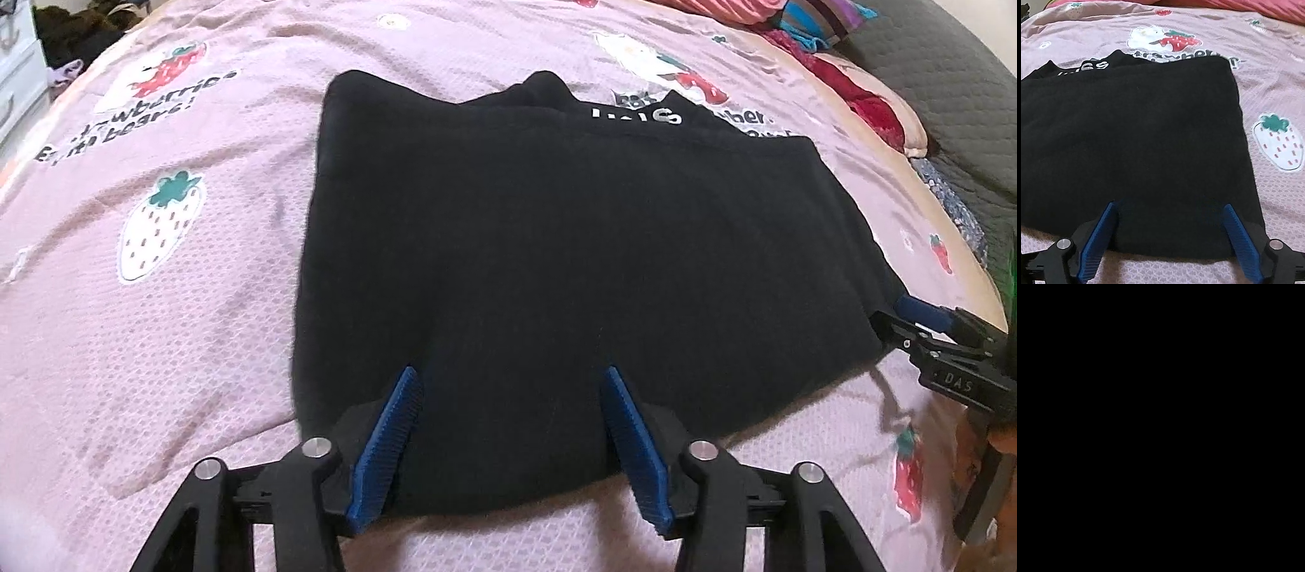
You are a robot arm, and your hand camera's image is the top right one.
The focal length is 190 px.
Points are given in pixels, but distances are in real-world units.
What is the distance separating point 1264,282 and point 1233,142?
11.3 cm

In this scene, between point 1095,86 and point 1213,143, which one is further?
point 1095,86

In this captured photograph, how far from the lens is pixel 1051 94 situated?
0.697 ft

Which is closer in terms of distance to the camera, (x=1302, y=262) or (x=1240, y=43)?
(x=1302, y=262)

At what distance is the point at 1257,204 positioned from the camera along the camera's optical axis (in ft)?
0.39

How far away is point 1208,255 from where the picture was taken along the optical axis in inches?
3.97

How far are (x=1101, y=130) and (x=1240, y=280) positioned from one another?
0.514 feet

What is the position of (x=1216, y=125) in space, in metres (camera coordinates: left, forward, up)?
(-0.046, 0.161, 0.015)

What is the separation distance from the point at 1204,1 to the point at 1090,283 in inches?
35.19

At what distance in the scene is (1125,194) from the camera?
126mm

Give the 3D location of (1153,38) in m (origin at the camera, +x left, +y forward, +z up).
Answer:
(0.019, 0.342, 0.202)

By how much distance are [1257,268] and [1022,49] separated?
0.62 m

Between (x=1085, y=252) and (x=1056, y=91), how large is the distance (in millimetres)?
212

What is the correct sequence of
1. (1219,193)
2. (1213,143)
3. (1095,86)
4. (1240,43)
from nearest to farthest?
(1219,193) < (1213,143) < (1095,86) < (1240,43)

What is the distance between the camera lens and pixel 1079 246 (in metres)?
0.07

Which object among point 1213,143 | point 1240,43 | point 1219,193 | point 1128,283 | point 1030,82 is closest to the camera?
point 1128,283

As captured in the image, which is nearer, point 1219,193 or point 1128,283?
point 1128,283

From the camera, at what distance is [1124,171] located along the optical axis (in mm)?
136

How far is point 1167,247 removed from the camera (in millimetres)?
105

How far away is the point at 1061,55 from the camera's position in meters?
0.33

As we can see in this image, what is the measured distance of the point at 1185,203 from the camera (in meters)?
0.12

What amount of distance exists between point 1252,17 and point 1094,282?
0.70 m

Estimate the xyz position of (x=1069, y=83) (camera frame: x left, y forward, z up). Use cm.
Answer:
(12.2, 22.4, 7.7)
